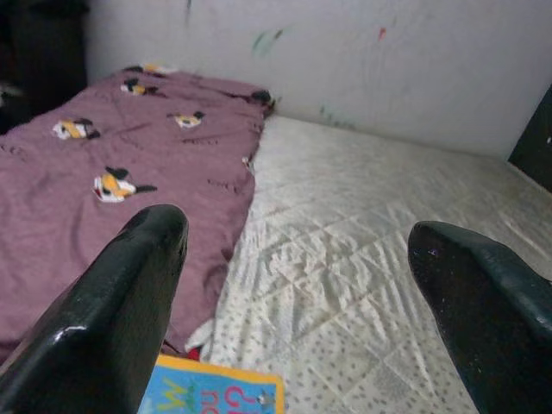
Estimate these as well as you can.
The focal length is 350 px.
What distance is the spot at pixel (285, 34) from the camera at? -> It's roughly 128.1 centimeters from the lens.
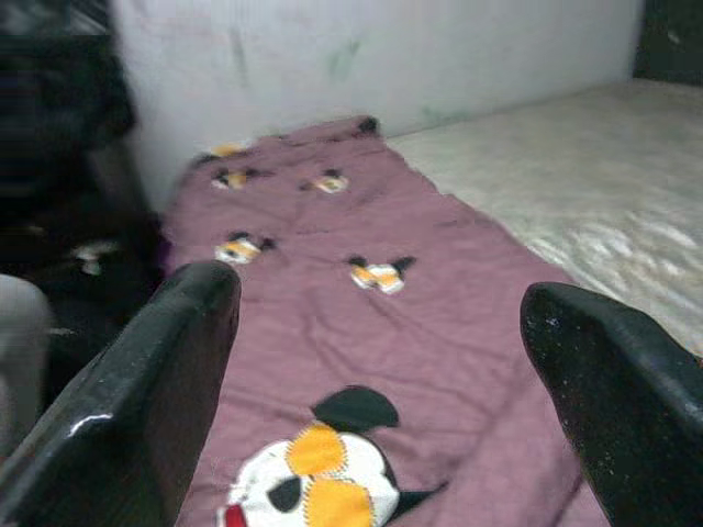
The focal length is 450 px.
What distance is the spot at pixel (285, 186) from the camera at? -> It's roughly 116.0 centimeters from the lens.
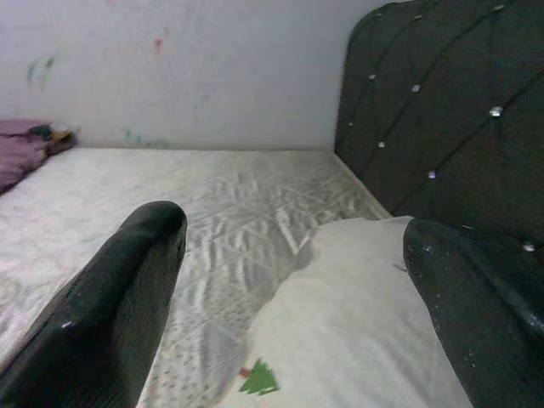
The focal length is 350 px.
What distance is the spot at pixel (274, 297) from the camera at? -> It's roughly 50.3 centimeters from the lens.
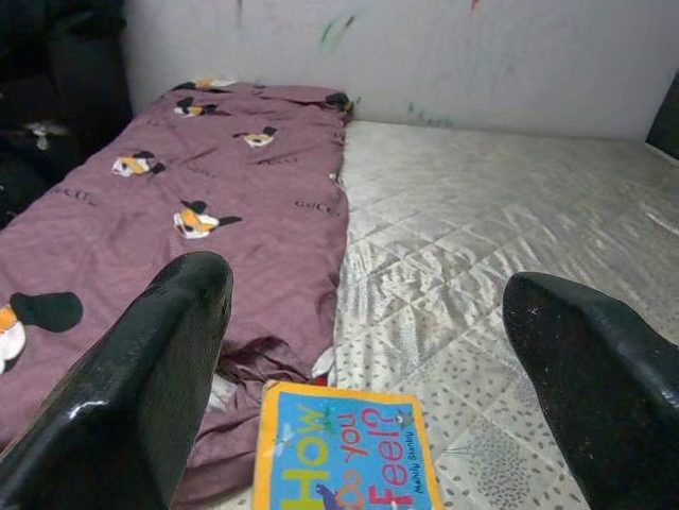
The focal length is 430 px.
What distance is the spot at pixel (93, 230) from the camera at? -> It's roughly 75.3 centimeters from the lens.
